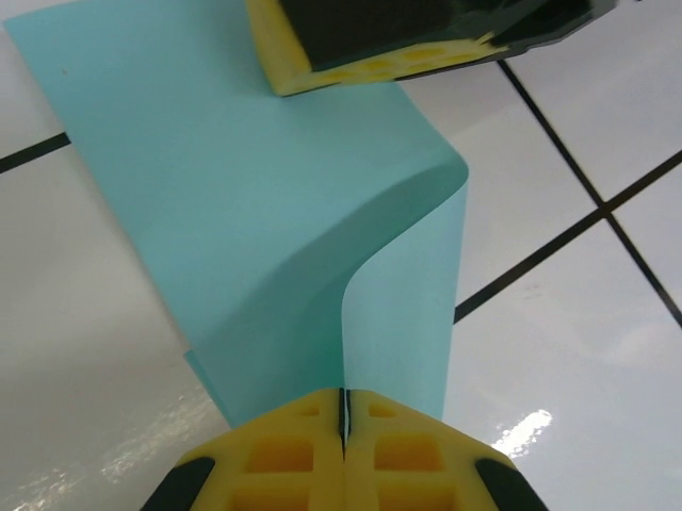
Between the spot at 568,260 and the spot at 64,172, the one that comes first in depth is the spot at 64,172.
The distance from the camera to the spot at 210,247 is 117 mm.
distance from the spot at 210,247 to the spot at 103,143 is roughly 42 mm
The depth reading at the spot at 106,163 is 117 mm.
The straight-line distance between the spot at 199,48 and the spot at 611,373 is 163 mm.
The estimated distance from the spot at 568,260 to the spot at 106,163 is 144 mm.
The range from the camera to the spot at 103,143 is 118 mm.
